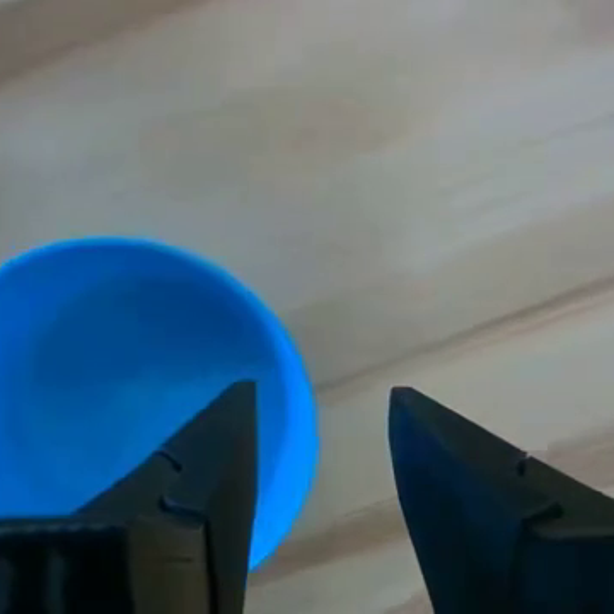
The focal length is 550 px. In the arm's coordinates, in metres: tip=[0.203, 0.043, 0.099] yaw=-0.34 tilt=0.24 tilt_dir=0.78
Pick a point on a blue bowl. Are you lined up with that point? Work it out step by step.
Blue bowl: pixel (101, 335)
Going straight down, the gripper lands at: (278, 327)
Offset right in the picture ≈ -0.065 m
Offset up in the picture ≈ -0.001 m
Picture right, in the arm's axes = (cos(yaw), sin(yaw)) = (cos(-0.34), sin(-0.34)) = (0.943, -0.333)
Picture up, in the arm's axes = (-sin(yaw), cos(yaw)) = (0.333, 0.943)
Move = offset right × picture right + offset up × picture up = -0.065 × (0.943, -0.333) + (-0.001) × (0.333, 0.943) = (-0.062, 0.021) m
Goal = tip + move = (0.203, 0.043) + (-0.062, 0.021) = (0.141, 0.064) m
Distance to move = √((-0.062)² + 0.021²) = 0.065 m
Lined up (within 0.02 m)? 0.065 ≥ 0.02, so no
